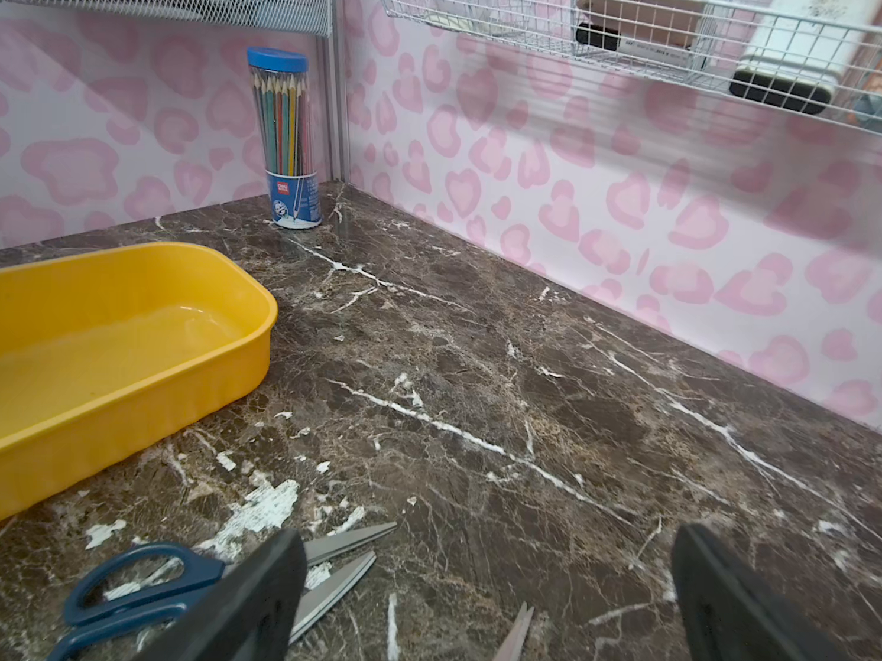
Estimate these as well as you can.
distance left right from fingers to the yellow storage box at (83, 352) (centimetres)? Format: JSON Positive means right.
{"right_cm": -34.5}

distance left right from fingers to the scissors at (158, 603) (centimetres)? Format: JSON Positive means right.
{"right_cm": -17.8}

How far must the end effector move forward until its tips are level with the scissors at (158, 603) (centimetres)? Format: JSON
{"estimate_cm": 6.6}

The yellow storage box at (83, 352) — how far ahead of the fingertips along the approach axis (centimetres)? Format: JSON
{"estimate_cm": 22.8}

